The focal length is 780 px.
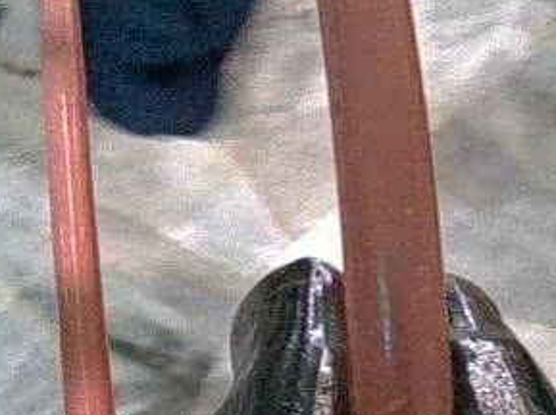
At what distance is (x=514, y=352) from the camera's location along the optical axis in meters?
0.070

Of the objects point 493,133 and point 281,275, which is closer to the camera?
point 281,275

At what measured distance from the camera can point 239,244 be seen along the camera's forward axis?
949 millimetres

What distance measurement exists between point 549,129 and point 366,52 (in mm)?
1016

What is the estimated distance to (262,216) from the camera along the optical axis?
96.8cm

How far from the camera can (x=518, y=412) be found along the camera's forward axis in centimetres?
6.4

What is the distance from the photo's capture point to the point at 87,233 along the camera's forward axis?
13.8cm

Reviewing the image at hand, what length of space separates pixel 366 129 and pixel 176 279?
87.3cm

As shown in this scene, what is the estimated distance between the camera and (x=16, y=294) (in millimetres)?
919

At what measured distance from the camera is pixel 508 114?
103.4cm

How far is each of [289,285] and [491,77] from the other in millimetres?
1041

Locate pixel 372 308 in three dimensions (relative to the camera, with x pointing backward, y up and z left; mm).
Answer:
(-65, -9, -8)

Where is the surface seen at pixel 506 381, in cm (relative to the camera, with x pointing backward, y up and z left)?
(-6.7, -1.5, -2.0)

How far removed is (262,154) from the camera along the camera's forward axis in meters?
1.012

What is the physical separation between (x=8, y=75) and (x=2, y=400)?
44.7cm

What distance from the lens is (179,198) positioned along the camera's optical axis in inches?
38.64

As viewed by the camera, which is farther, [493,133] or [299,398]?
[493,133]

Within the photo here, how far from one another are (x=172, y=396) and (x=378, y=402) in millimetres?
829

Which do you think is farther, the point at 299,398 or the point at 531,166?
the point at 531,166

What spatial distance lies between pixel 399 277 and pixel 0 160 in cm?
101.3

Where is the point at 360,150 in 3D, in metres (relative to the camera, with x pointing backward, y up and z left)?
(-0.069, 0.005, -0.007)
